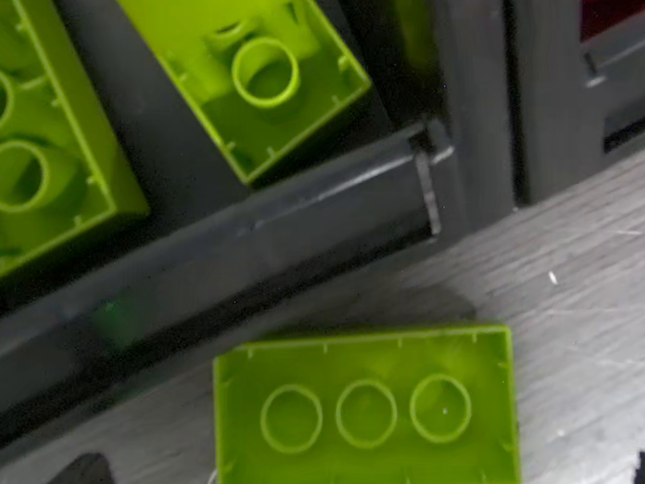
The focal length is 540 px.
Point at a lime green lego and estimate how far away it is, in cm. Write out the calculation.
Pixel: (383, 414)
Opposite edges: (216, 428), (515, 406)
Span in the image = sqrt((515 - 216)^2 + (428 - 406)^2) = 300 px
Actual span ≈ 6.4 cm
Distance from the camera = focal length * actual span / span in the image = 540 * 6.4 / 300 = 11.5 cm
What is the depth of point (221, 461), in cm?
11.2
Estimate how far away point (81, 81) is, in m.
0.119
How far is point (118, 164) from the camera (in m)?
0.117
